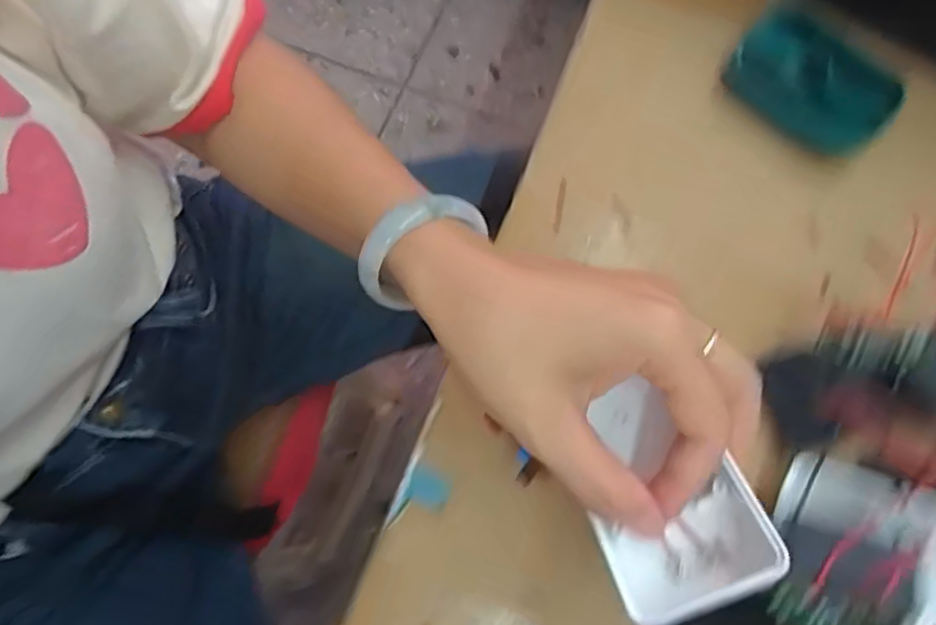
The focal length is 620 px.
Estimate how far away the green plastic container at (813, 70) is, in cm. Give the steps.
Edge pixels: (742, 33), (880, 134)
True size ≈ 10.2 cm
Size in the image = √((880 - 742)² + (134 - 33)²) = 171 px
Distance from the camera = focal length · true size / size in the image = 620 · 10.2 / 171 = 37.0 cm
